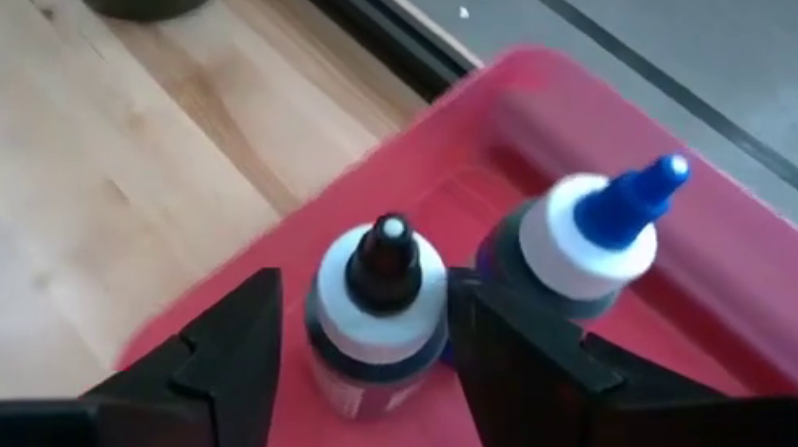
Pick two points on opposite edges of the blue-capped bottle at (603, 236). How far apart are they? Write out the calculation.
True size ≈ 2.7 cm
Endpoints: (554, 187), (641, 274)
Size in the image = √((641 − 554)² + (274 − 187)²) = 123 px
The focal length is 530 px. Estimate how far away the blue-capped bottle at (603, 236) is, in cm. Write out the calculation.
Distance from the camera = focal length × true size / size in the image = 530 × 2.7 / 123 = 11.6 cm
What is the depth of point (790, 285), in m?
0.176
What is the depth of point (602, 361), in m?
0.066
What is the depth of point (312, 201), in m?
0.152
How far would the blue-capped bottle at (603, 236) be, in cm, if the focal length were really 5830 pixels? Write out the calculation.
Distance from the camera = focal length × true size / size in the image = 5830 × 2.7 / 123 = 128.0 cm
